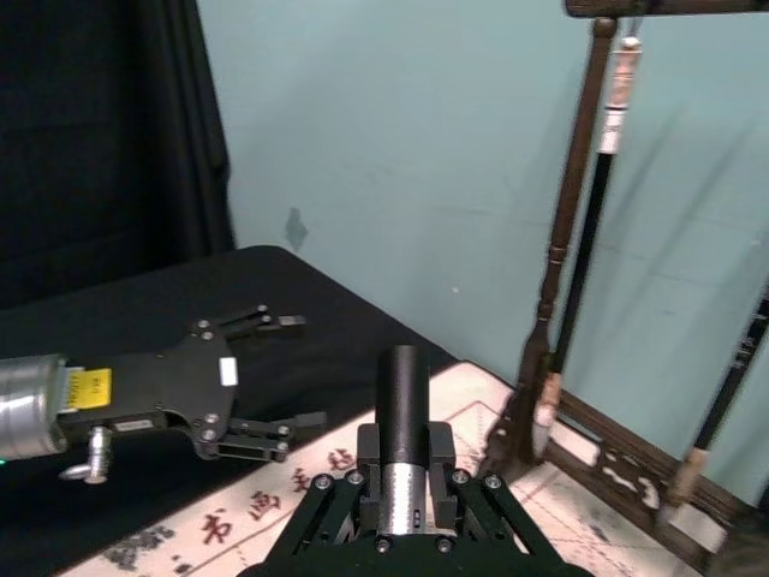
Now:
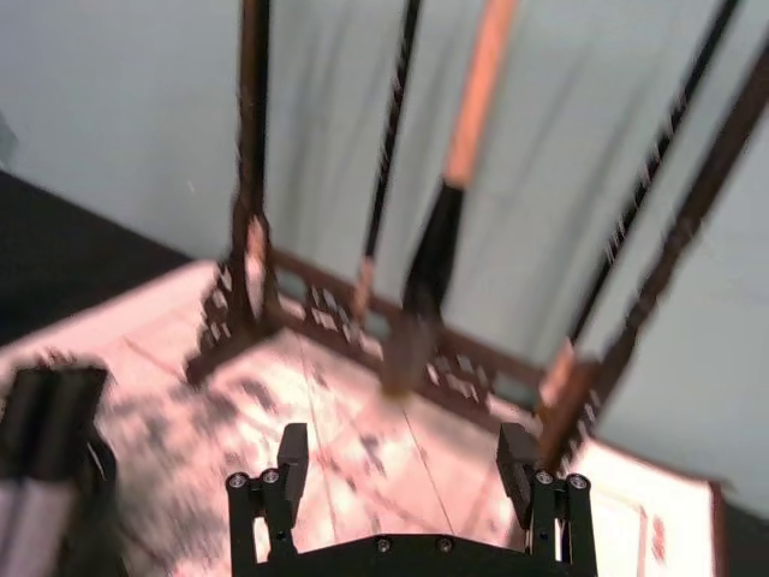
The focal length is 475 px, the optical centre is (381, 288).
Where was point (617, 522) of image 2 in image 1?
out of view
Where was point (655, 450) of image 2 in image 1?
out of view
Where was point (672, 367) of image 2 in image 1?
out of view
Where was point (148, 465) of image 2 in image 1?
hidden
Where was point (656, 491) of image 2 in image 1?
out of view
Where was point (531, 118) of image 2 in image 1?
out of view
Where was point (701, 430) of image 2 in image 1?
out of view
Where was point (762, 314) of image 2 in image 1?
out of view
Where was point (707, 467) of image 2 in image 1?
out of view
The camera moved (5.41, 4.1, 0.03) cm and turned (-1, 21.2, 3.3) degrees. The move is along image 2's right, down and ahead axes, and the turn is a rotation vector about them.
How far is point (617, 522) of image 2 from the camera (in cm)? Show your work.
In image 1: out of view, so can't triangulate
Estimated depth ~ 33.7 cm
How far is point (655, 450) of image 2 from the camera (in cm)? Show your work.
In image 1: out of view, so can't triangulate
Estimated depth ~ 35.0 cm
